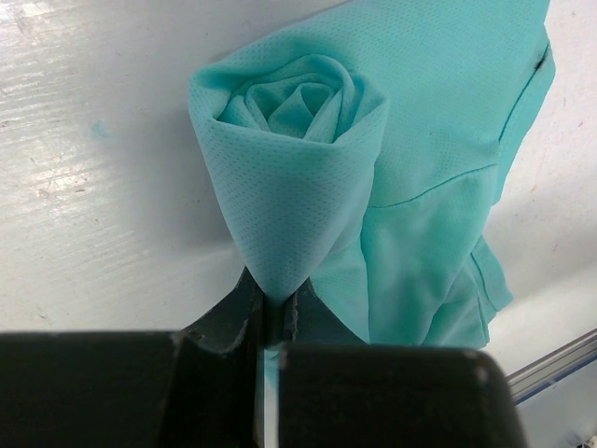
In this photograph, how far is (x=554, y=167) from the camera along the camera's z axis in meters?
0.217

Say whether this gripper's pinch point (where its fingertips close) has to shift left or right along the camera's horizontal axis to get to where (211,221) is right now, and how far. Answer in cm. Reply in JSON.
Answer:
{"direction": "left", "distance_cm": 2.9}

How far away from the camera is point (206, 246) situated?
15.6cm

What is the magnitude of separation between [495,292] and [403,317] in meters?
0.080

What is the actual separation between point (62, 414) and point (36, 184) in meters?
0.114

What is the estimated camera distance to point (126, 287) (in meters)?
0.152

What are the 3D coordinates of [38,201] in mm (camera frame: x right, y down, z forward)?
(-87, -8, 121)

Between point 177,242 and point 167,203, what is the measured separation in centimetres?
1.9

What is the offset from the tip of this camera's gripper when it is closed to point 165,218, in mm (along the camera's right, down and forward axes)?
(-45, -21, -8)

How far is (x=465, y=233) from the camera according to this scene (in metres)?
0.187

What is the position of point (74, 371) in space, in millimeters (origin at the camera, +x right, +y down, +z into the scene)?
(-20, 13, 32)

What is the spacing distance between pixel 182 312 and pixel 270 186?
0.328ft

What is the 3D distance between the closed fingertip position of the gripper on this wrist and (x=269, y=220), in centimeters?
5.0

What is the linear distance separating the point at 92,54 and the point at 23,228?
64mm

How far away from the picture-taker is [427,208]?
0.176m

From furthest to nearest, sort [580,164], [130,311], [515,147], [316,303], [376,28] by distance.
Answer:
[580,164] → [515,147] → [130,311] → [376,28] → [316,303]

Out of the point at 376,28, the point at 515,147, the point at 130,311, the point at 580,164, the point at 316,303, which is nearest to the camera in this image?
the point at 316,303

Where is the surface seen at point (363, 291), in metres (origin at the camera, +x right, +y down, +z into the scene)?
(0.034, 0.033, 0.187)

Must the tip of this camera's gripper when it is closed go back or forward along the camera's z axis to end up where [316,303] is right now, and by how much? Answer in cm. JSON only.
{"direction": "back", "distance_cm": 5.1}

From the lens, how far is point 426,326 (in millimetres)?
221

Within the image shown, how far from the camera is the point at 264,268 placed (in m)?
0.111

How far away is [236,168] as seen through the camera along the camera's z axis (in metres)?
0.098

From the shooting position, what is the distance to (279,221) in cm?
10.4

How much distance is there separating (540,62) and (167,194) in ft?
0.570

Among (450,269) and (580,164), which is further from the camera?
(580,164)

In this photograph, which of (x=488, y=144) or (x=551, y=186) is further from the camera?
(x=551, y=186)

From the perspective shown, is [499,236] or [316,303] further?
[499,236]
